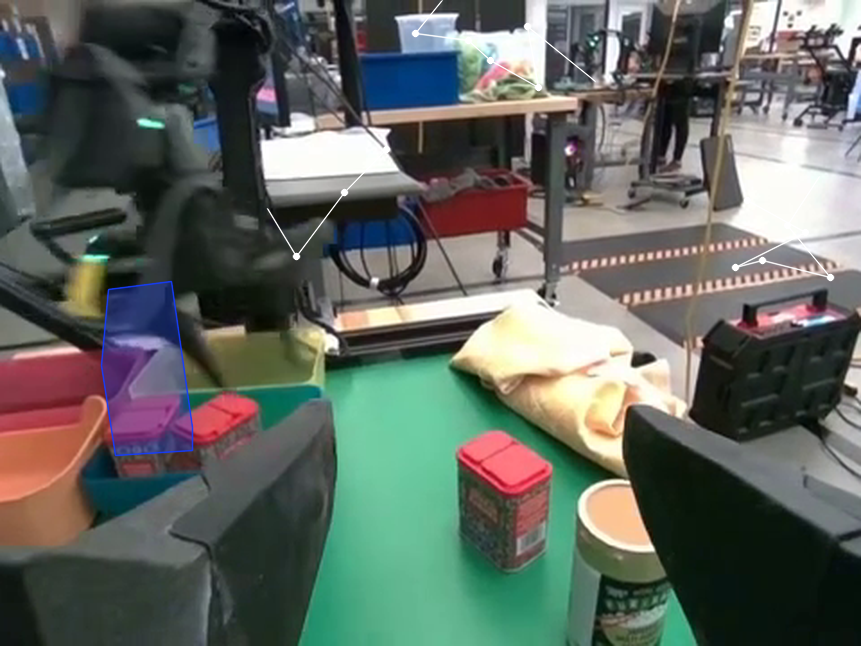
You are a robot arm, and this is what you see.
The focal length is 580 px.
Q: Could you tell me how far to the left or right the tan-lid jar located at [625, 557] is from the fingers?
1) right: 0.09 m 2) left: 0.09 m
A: 1
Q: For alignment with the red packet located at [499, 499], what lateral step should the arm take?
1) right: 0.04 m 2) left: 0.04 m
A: 1
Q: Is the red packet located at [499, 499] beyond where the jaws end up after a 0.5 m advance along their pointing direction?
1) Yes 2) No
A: 2
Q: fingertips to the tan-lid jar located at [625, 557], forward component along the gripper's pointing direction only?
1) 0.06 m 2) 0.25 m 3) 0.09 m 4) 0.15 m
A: 4
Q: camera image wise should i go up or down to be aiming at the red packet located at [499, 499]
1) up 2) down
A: 2
